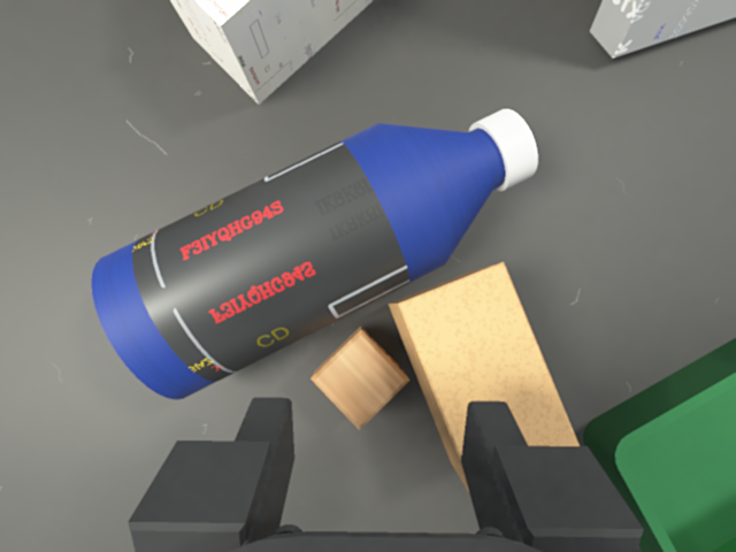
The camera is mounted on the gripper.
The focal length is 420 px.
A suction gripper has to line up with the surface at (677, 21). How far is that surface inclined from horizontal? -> approx. 69 deg
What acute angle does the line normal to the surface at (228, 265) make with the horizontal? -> approx. 89 deg
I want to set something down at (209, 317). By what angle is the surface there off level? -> approx. 20 deg
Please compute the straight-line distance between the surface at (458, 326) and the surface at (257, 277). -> approx. 7.3 cm
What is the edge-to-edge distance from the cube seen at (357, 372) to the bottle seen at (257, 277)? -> approx. 0.8 cm
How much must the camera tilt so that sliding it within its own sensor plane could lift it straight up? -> approx. 86 deg
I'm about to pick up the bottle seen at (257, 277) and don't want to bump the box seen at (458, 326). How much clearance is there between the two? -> approx. 0.4 cm
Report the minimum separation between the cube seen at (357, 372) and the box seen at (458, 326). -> approx. 0.5 cm
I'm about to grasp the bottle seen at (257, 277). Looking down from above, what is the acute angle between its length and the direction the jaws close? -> approx. 28 deg
